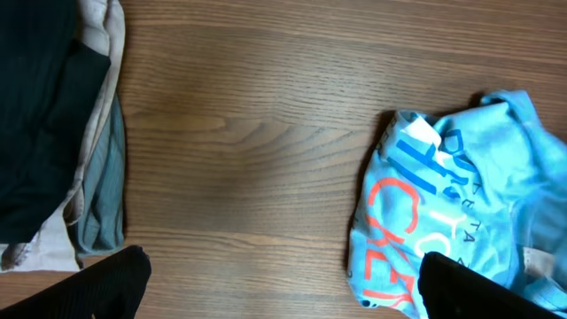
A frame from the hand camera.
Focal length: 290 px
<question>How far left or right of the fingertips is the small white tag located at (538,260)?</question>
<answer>Right 27.6 centimeters.</answer>
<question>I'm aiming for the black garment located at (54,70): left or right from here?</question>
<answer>Left.</answer>
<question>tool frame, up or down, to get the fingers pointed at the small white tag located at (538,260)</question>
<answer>Down.</answer>
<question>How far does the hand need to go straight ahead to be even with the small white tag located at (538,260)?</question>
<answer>16.0 centimeters.</answer>
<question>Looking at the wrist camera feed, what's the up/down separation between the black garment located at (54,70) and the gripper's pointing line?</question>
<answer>Up 4.5 centimeters.</answer>
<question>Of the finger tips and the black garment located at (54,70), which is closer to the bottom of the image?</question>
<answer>The finger tips.</answer>
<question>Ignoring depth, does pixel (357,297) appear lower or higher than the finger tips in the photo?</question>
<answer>Lower.</answer>
